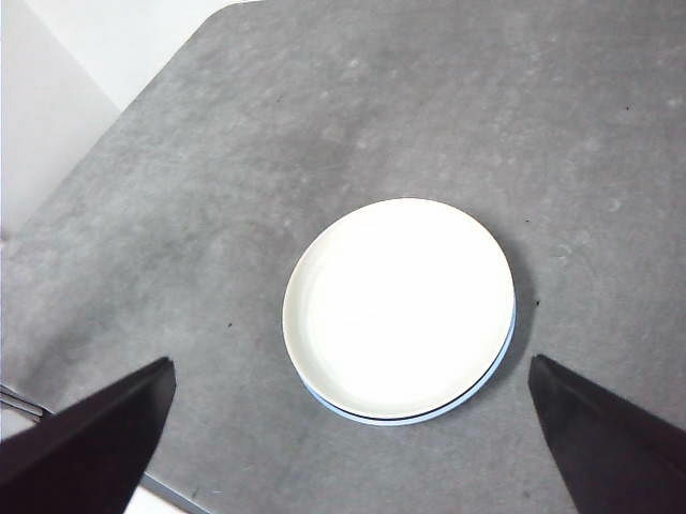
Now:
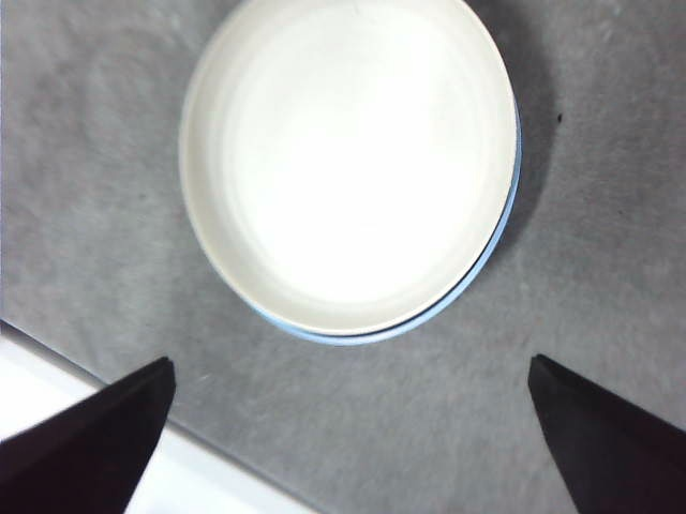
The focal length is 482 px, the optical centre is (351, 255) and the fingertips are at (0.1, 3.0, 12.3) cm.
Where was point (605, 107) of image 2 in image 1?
[565, 299]
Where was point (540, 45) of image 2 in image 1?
[525, 263]
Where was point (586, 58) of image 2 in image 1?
[553, 273]
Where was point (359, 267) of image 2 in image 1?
[395, 379]
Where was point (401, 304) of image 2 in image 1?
[426, 404]
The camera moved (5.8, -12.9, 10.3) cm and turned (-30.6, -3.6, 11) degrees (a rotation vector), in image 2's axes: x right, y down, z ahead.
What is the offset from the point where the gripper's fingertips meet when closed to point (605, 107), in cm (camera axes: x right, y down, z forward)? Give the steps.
Match in image 1: (565, 299)
Lens distortion: small
Corrected for the turn = (565, 299) rotated by (30.6, 3.6, -11) degrees = (612, -31)
Parallax in y = -31 - 107 = -138 px
Pixels from centre = -31 - 255 = -286 px
Depth = (focal length * move down - pixels from centre * move ahead) / parallax = (482 * (-12.9) - (-286) * 10.3) / (-138) = (-6217.8 - (-2945.8)) / (-138) = -3272 / (-138) = 23.7 cm
Right of the camera = (x - centre x) * depth / focal length = (605 - 351) * 23.7 / 482 = 12.5 cm
Down from the camera = (y - centre y) * depth / focal length = (107 - 255) * 23.7 / 482 = -7.3 cm
From the fingertips = (right, down, depth) - fingertips = (12.5, -7.3, 23.7) - (0.1, 3.0, 12.3) = (12.4, -10.3, 11.4) cm
If I closed now, would that point be between the fingertips? no
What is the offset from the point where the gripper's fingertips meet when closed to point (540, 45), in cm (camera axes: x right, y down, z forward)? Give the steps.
Match in image 1: (525, 263)
Lens distortion: small
Corrected for the turn = (525, 263) rotated by (30.6, 3.6, -11) degrees = (564, -69)
Parallax in y = -69 - 45 = -114 px
Pixels from centre = -69 - 255 = -324 px
Depth = (focal length * move down - pixels from centre * move ahead) / parallax = (482 * (-12.9) - (-324) * 10.3) / (-114) = (-6217.8 - (-3337.2)) / (-114) = -2880.6 / (-114) = 25.3 cm
Right of the camera = (x - centre x) * depth / focal length = (540 - 351) * 25.3 / 482 = 9.9 cm
Down from the camera = (y - centre y) * depth / focal length = (45 - 255) * 25.3 / 482 = -11.0 cm
From the fingertips = (right, down, depth) - fingertips = (9.9, -11.0, 25.3) - (0.1, 3.0, 12.3) = (9.8, -14.0, 13.0) cm
If I closed now, would that point be between the fingertips? no
